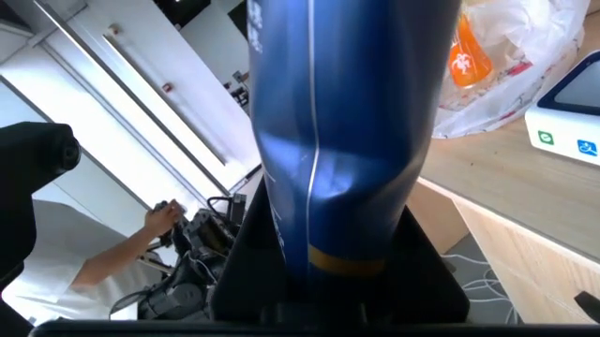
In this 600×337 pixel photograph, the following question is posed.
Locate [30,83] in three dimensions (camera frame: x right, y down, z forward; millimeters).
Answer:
(-2624, -844, 2983)

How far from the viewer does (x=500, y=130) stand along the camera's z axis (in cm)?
46.7

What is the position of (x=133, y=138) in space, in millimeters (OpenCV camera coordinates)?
(-1856, -356, 3433)

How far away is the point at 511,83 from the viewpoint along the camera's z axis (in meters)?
0.47

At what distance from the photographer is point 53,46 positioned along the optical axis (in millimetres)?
3078

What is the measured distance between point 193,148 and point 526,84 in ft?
11.60

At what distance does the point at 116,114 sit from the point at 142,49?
771mm

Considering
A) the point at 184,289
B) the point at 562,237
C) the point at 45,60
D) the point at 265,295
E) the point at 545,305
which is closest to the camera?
the point at 265,295

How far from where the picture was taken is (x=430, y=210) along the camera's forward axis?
142.0cm

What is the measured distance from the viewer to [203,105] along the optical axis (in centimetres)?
360.3

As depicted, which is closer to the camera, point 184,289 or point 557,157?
point 557,157

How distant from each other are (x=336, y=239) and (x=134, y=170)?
12.637ft

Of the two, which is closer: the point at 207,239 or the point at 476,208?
the point at 476,208

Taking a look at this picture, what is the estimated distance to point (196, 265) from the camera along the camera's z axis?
55.4 centimetres

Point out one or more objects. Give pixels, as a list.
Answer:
- tube [347,140]

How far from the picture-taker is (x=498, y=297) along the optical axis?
1.22m

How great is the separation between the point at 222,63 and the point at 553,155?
443.5 centimetres

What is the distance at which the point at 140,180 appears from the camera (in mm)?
3460
